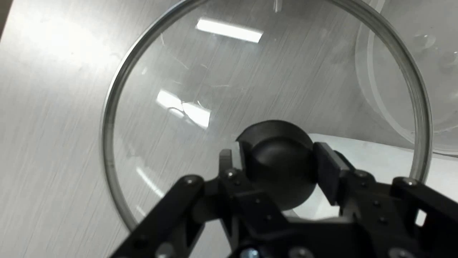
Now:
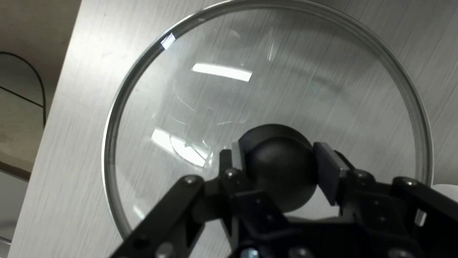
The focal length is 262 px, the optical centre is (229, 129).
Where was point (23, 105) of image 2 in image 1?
out of view
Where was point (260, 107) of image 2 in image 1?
[176, 72]
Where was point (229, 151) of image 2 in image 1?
on the gripper
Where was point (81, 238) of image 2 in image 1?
[21, 182]
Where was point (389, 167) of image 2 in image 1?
hidden
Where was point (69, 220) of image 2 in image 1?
[10, 165]
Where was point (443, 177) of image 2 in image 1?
[315, 133]
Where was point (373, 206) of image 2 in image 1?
on the gripper
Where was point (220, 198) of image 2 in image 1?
on the gripper
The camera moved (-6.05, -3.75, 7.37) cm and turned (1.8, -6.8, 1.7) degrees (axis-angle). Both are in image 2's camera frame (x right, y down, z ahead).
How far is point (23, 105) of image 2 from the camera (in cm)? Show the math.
Match in image 1: out of view, so can't triangulate
Depth by eye ≈ 123.0 cm
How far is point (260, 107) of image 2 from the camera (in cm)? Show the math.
Match in image 1: (176, 72)
Lens distortion: small
With the camera's turn undone = (176, 72) rotated by (-1.8, 6.8, -1.7) degrees = (206, 83)
Disparity in x = 206 - 260 = -54 px
Pixels from centre = 206 - 229 = -23 px
Depth = (focal length * move right - pixels from centre * move ahead) / disparity = (262 * (-6.05) - (-23) * 7.37) / (-54) = (-1585.1 - (-169.51)) / (-54) = -1415.59 / (-54) = 26.2 cm
